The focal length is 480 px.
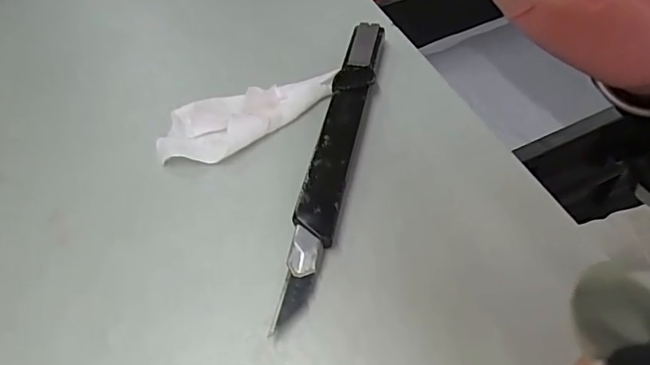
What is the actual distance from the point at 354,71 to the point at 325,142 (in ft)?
0.143

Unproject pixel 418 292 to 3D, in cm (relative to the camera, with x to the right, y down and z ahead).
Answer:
(2.9, 3.4, 14.9)

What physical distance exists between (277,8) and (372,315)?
0.272 metres

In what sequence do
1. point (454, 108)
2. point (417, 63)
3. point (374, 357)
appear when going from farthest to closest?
point (417, 63), point (454, 108), point (374, 357)

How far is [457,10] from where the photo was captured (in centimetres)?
85.6

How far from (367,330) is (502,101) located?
2.375 ft

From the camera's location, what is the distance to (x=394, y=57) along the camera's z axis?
23.2 cm

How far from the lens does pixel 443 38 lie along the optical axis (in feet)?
2.910

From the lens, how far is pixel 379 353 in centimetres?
14.2

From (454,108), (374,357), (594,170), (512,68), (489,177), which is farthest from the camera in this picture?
(512,68)

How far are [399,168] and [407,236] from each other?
0.030m

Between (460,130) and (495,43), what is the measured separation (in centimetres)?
78.9

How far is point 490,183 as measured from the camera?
0.177m

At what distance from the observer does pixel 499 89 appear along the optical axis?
0.808m

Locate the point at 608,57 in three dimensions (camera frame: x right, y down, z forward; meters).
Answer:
(0.095, -0.042, 0.160)

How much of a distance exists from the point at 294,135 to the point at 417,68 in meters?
0.070

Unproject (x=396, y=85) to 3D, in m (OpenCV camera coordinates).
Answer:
(0.033, -0.045, 0.220)

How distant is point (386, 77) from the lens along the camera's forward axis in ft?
0.728

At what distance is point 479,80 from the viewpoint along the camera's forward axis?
32.60 inches

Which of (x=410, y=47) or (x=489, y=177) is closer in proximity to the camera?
(x=489, y=177)

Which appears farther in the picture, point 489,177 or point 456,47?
point 456,47

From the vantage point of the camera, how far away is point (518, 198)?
0.172 meters

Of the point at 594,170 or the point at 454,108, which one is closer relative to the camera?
the point at 454,108
